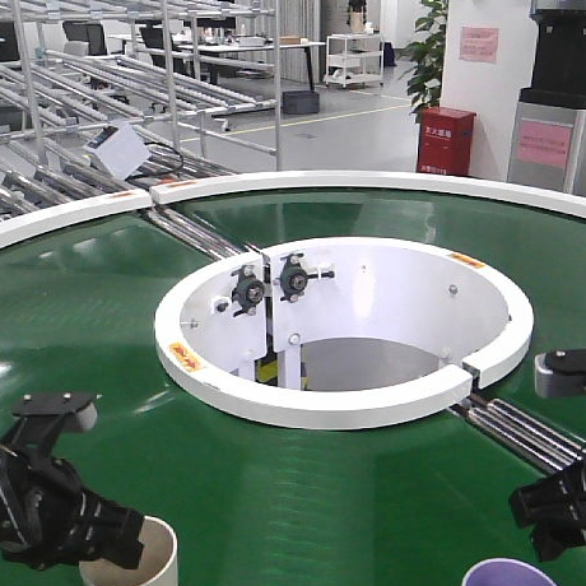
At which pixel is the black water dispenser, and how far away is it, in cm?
(550, 134), 332.0 cm
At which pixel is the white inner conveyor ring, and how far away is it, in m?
(324, 333), 1.405 m
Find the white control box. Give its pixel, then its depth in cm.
(119, 152), 203.4 cm
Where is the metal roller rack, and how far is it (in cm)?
(33, 108), 227.3 cm
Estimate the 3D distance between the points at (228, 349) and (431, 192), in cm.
81.4
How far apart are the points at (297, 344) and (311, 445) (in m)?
0.60
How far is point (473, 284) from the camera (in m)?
1.20
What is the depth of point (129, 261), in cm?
133.8
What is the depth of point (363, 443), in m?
0.80
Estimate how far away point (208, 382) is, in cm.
86.1
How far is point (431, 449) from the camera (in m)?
0.80
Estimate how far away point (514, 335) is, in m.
0.97
